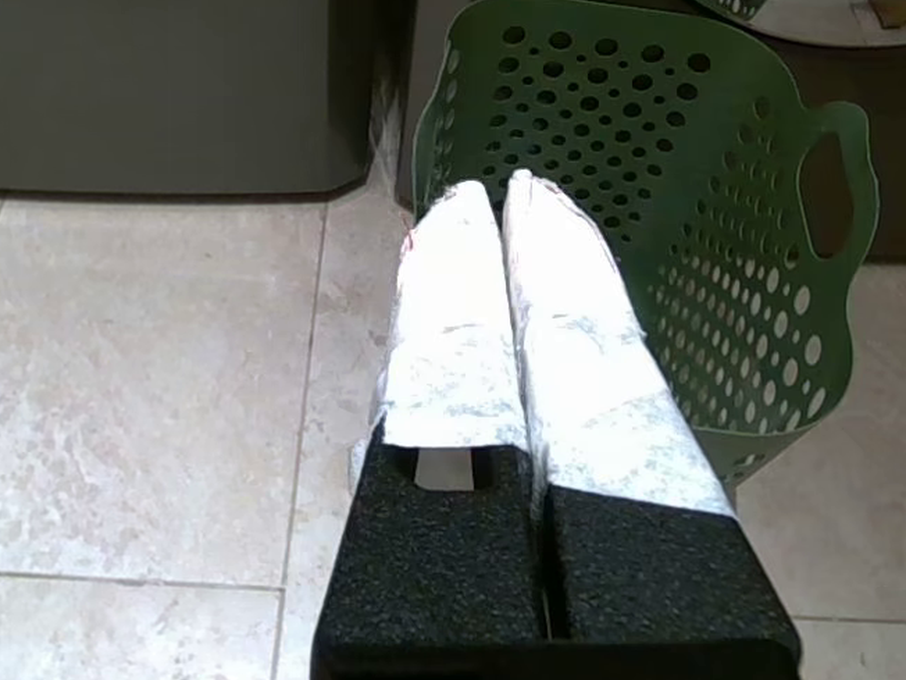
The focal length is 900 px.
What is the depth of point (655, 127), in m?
0.805
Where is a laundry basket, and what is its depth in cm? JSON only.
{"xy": [621, 99], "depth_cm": 79.0}
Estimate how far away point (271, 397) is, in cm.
82.2
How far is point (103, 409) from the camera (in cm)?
79.7
